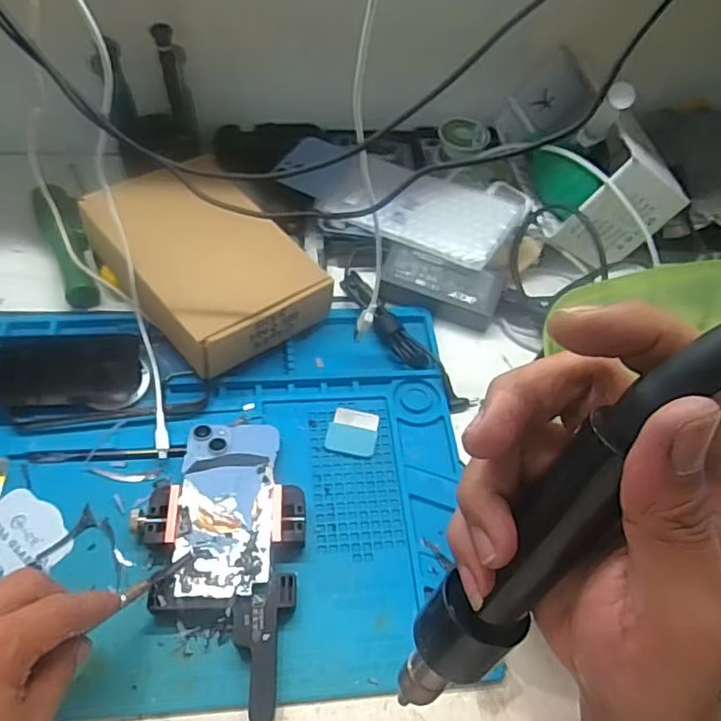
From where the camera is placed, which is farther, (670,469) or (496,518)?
(496,518)

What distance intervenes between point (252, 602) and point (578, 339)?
28.3 centimetres

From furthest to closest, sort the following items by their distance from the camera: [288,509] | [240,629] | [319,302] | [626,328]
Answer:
[319,302]
[288,509]
[240,629]
[626,328]

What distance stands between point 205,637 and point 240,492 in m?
0.099

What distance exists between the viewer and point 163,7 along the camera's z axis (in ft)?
1.887

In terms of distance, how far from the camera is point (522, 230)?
58.2 cm

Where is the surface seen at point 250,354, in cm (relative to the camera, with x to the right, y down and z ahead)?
(-9.0, -0.2, 49.1)

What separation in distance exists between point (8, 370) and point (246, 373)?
18.4 centimetres

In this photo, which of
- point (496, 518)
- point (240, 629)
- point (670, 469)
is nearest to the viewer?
point (670, 469)

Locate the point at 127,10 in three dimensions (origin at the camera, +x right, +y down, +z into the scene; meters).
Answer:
(-0.206, -0.304, 0.567)

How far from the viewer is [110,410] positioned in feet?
1.516

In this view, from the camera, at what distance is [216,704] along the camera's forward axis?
351mm

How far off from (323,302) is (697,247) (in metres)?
0.366

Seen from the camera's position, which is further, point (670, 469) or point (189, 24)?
point (189, 24)

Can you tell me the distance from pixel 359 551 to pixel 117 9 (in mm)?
511

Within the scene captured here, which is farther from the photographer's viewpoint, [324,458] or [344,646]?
[324,458]

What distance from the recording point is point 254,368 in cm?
50.9

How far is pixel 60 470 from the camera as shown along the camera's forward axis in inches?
17.25

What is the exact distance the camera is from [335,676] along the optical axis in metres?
0.364

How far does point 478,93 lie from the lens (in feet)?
2.252

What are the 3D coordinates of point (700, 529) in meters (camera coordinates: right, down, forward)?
(0.094, 0.047, 0.162)

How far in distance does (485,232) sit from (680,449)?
413 millimetres

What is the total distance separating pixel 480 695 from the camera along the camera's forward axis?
36.7 centimetres
